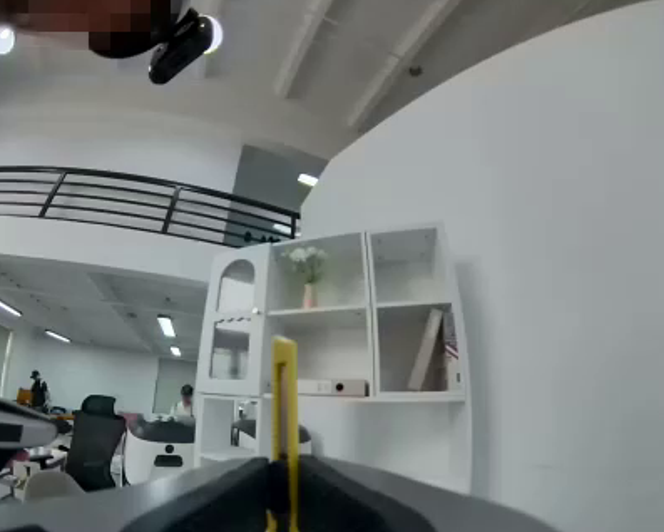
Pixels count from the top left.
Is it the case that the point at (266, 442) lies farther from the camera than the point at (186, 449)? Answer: No
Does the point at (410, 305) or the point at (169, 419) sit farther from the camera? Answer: The point at (169, 419) is farther.
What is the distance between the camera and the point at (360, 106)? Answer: The point at (360, 106) sits about 178.3 inches away.
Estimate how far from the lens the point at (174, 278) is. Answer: The depth is 85.1 inches.
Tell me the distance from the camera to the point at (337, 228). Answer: Approximately 90.0 inches.
